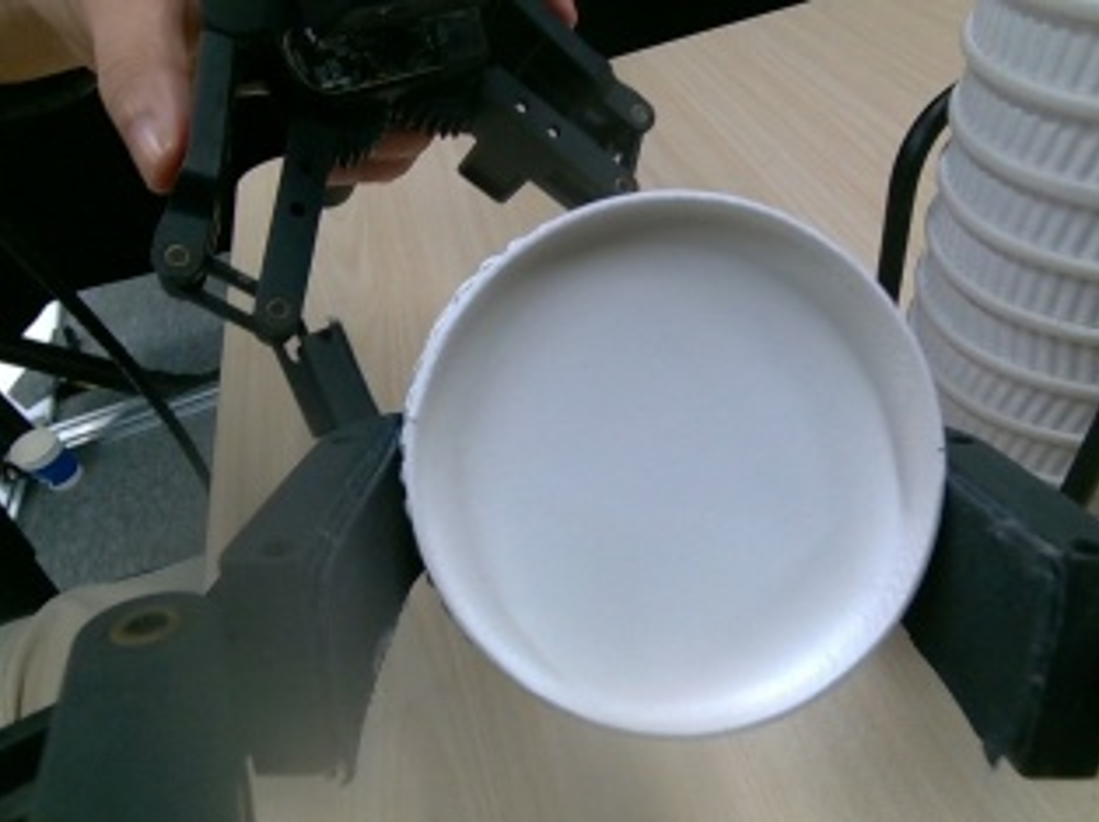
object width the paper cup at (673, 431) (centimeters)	5.7
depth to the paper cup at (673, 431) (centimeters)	8.3
